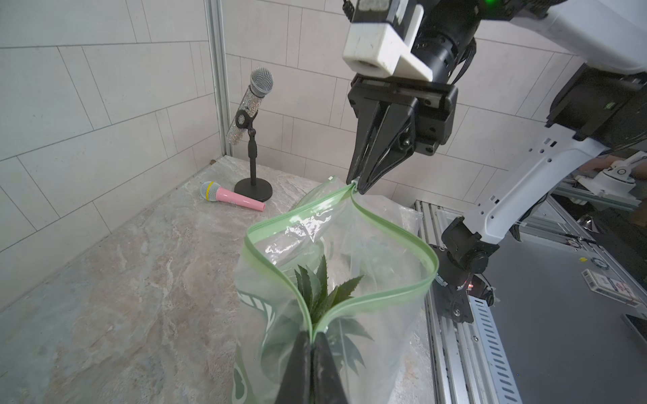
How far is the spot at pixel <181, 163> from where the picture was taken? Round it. around 0.68 m
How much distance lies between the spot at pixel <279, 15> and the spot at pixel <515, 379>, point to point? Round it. around 0.93 m
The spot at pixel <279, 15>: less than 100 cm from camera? yes
